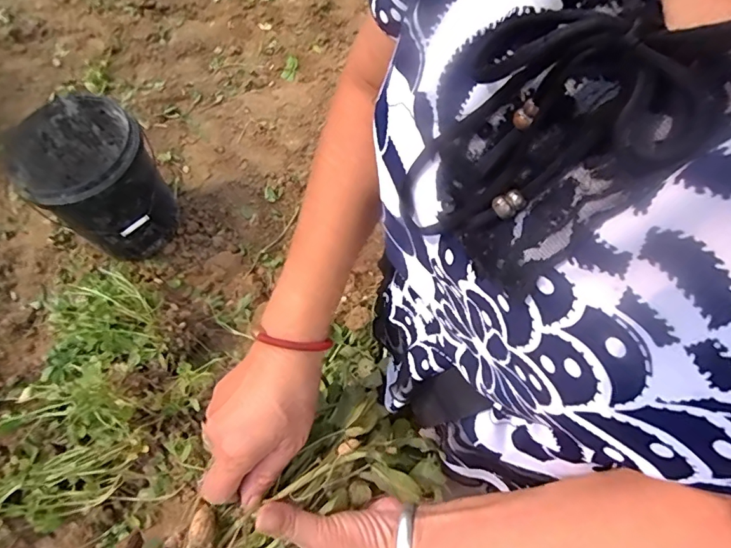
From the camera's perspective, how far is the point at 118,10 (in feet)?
6.652

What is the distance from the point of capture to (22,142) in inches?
46.75

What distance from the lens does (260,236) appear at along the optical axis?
1487mm

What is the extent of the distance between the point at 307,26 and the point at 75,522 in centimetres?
188.0

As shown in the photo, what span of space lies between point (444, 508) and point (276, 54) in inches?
75.95

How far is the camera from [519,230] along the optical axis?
6.95 inches

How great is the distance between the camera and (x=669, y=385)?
14.7 cm

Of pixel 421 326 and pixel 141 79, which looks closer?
pixel 421 326

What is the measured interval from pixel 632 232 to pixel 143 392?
4.102ft

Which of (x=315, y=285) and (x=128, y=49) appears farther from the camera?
(x=128, y=49)

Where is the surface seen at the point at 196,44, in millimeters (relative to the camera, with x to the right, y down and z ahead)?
(-699, -953, 1946)

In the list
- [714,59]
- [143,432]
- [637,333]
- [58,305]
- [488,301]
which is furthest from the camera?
[58,305]

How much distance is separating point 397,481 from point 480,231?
0.237m

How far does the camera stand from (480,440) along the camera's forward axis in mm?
311

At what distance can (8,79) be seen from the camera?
1729mm

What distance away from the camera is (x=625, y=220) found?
140 millimetres

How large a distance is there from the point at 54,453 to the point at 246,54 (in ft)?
5.058

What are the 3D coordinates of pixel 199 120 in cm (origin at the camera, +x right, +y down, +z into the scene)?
(-60.2, -55.7, 171.4)

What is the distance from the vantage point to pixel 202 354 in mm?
1300

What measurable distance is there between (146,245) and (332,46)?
3.603 feet

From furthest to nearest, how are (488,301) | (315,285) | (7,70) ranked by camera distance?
1. (7,70)
2. (315,285)
3. (488,301)

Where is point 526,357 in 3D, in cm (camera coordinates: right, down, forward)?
(6.3, 3.3, 19.1)

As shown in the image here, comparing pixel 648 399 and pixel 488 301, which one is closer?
pixel 648 399
